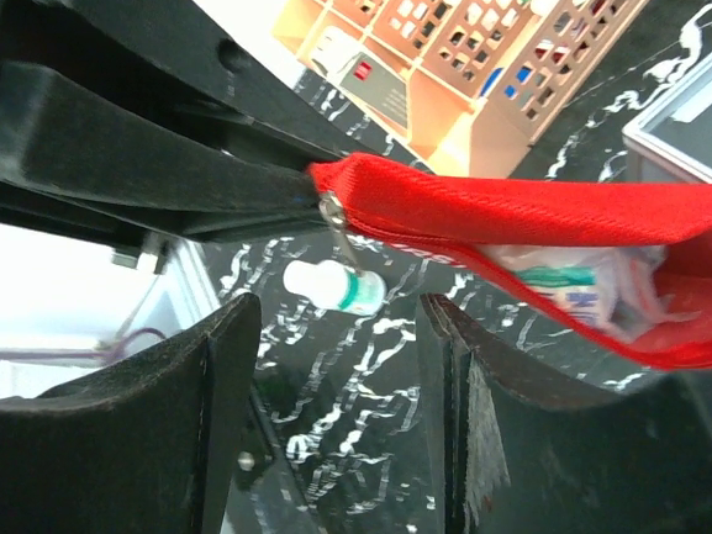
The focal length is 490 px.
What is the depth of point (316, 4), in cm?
55.0
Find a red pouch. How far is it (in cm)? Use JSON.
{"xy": [400, 206], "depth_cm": 12.0}
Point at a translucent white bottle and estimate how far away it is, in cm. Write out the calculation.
Pixel: (328, 284)
Opposite edges: (328, 308), (340, 264)
Size in the image = √((340 − 328)² + (308 − 264)²) = 46 px
True size ≈ 4.2 cm
Distance from the camera = focal length × true size ÷ size in the image = 490 × 4.2 ÷ 46 = 44.7 cm
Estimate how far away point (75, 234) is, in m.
0.13
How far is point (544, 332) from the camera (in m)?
0.38
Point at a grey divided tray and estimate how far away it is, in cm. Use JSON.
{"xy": [696, 135], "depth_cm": 23.0}
